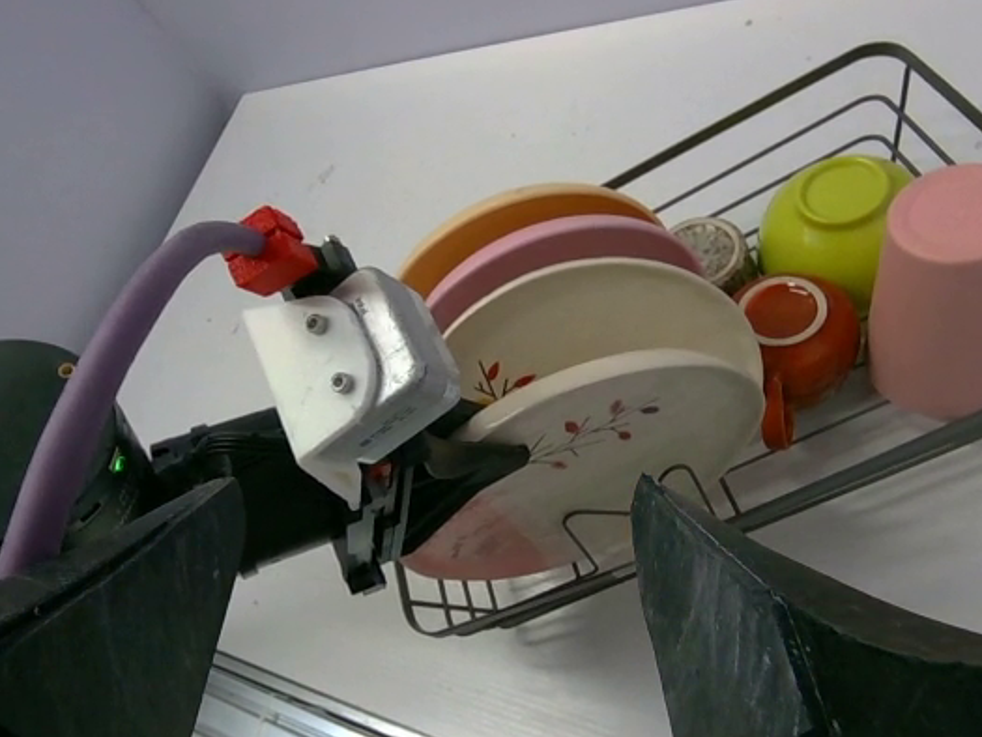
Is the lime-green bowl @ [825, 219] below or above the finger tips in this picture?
Above
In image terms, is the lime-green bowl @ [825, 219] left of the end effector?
Nope
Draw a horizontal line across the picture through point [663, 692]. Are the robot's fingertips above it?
Yep
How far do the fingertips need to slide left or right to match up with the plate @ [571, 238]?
62 mm to the right
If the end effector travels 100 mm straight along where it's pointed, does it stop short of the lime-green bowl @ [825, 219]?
Yep
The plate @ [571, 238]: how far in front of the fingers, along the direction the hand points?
236 mm
